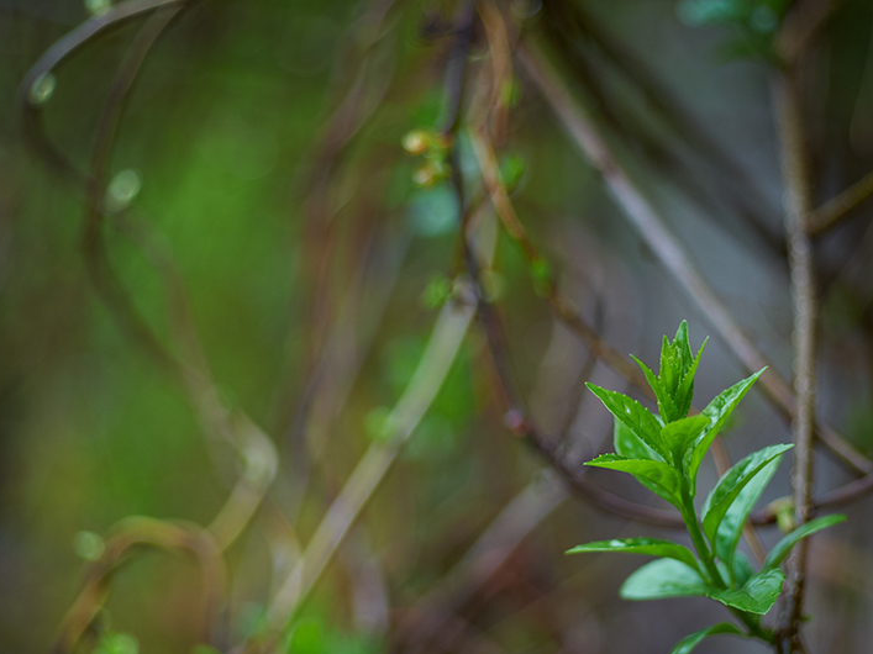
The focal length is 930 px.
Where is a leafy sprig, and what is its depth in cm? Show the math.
Position in the image: (716, 515)
Edge pixels: (666, 337), (731, 633)
Span in the image = √((731 − 666)² + (633 − 337)²) = 303 px
Actual span ≈ 6.4 cm
Depth = focal length × actual span / span in the image = 930 × 6.4 / 303 = 19.6 cm
